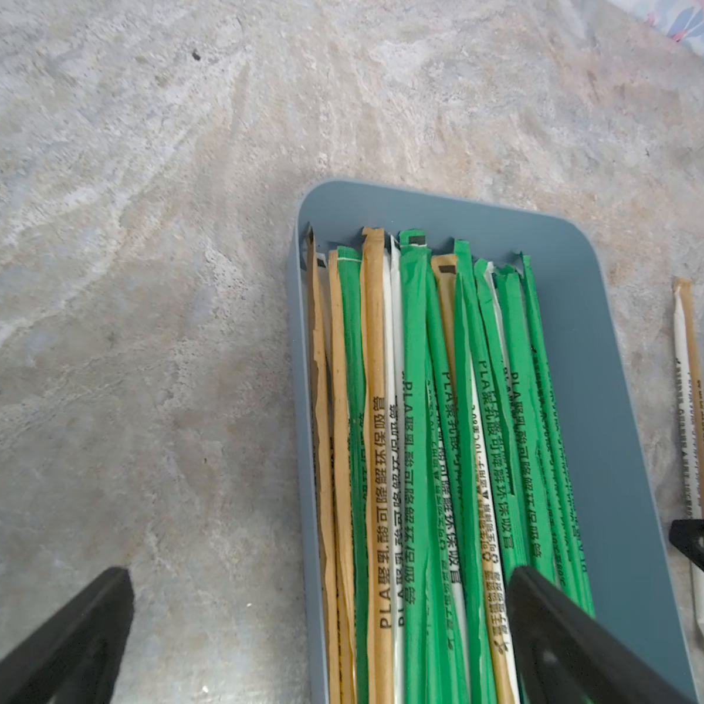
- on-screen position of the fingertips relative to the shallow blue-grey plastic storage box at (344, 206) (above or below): Below.
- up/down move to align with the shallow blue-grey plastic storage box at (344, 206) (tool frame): Up: 2.5 inches.
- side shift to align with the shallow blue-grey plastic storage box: Right: 0.4 inches.
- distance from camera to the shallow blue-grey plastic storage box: 7.4 inches.
